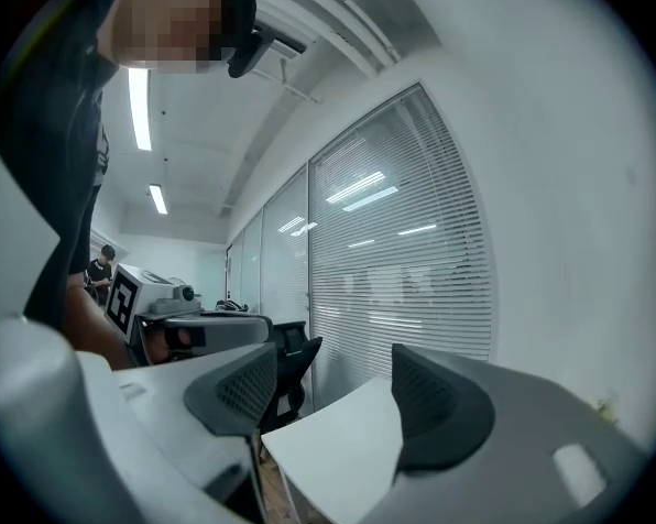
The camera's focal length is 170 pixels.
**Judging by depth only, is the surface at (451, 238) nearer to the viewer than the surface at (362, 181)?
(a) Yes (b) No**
a

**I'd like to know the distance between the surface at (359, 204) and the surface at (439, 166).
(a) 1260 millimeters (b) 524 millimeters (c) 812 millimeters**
b

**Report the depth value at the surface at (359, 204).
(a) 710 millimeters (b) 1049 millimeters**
b

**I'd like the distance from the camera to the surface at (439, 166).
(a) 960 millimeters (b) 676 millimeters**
b

